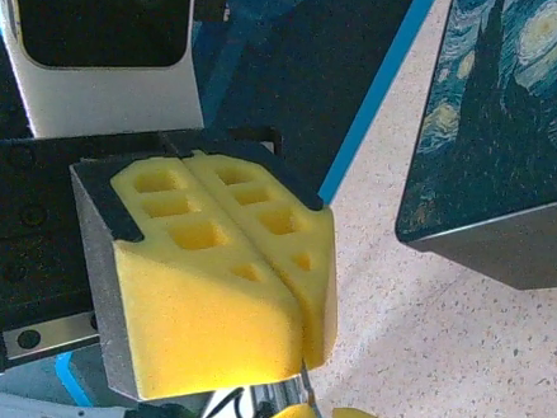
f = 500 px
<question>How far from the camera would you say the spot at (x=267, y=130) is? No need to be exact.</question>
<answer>18 cm</answer>
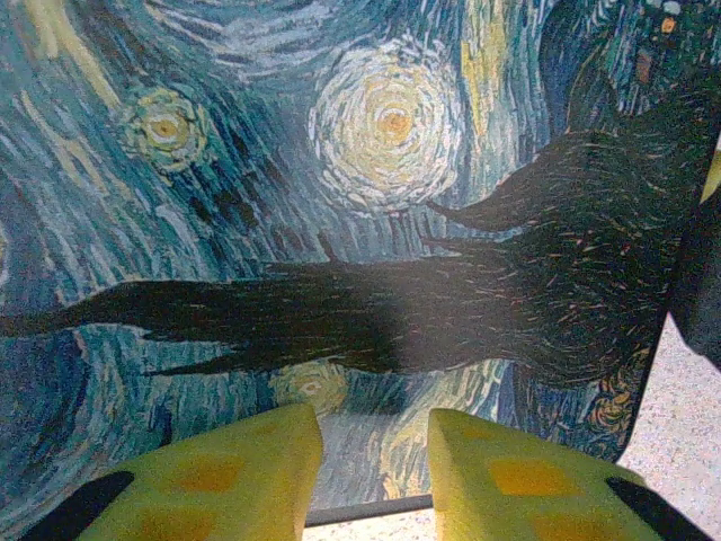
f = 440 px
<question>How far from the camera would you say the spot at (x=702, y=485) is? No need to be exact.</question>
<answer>30 cm</answer>
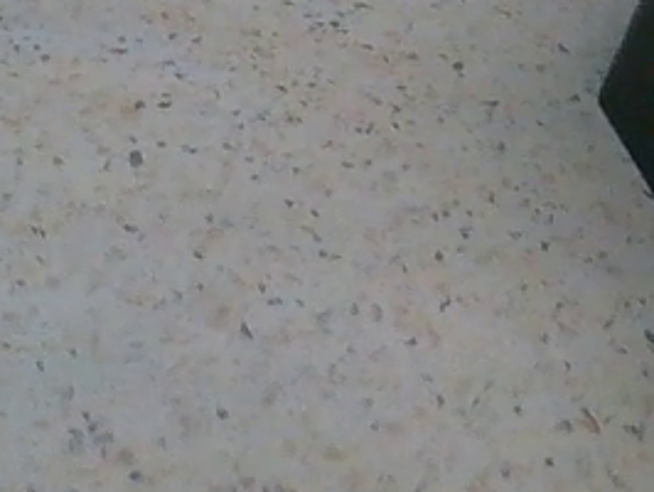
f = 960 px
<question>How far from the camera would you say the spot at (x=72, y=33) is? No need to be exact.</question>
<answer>26 cm</answer>
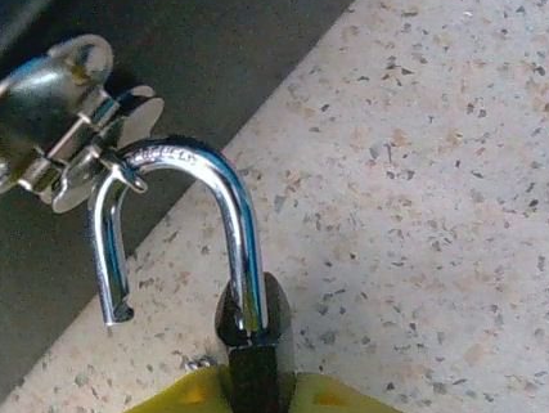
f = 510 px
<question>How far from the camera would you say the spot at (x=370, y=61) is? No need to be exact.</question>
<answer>13 cm</answer>
